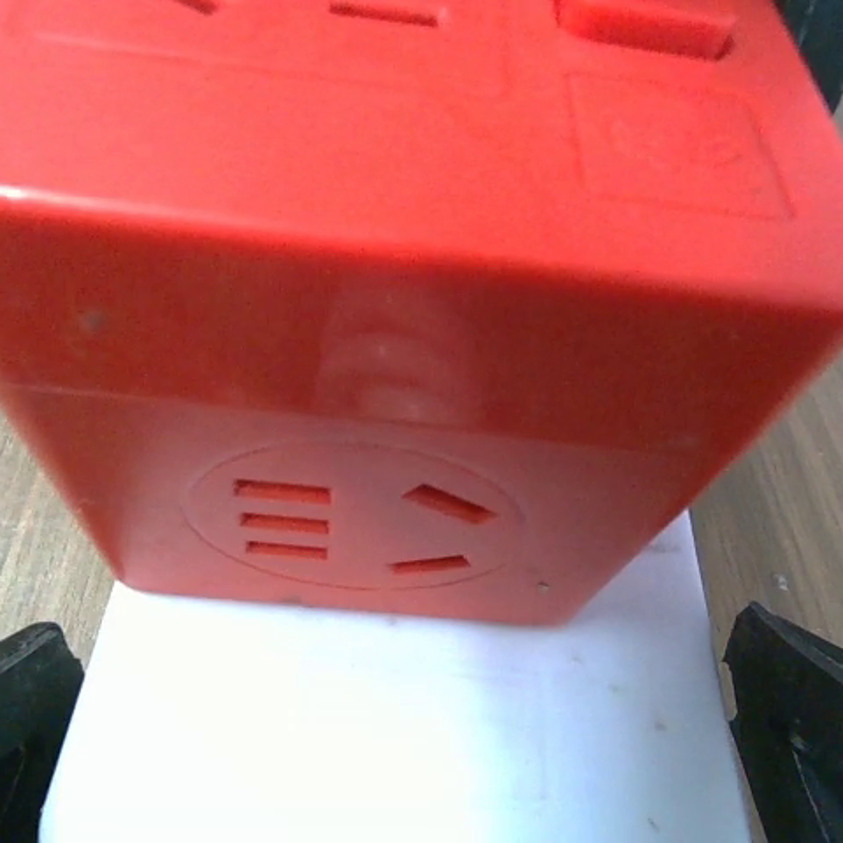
<question>Is the Euclidean distance from the gripper fingertips to the plug greater than 10 centimeters?</question>
<answer>No</answer>
<question>If the gripper picked up the strip, would it bring it closer to the camera or farther from the camera to place it at the plug?</question>
<answer>Closer</answer>
<question>The plug won't move. To reach it, does the strip go up or down in the image?</question>
<answer>Up</answer>
